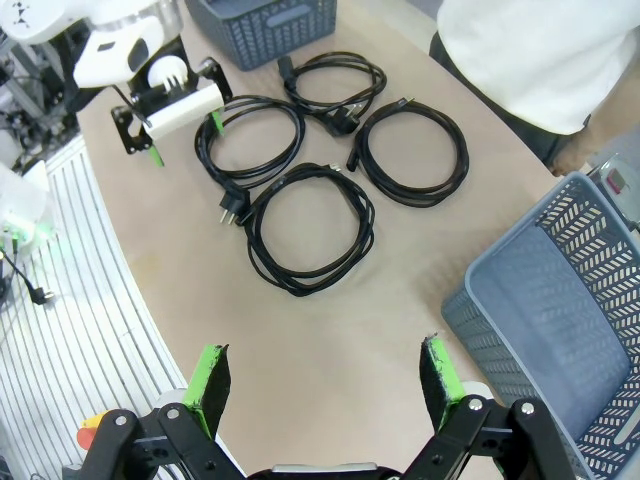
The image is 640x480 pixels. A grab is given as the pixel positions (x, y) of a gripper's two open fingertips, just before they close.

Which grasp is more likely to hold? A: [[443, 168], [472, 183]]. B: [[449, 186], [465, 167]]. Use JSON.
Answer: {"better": "A", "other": "too_narrow"}

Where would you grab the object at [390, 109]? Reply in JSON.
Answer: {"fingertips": [[449, 162], [473, 170]]}

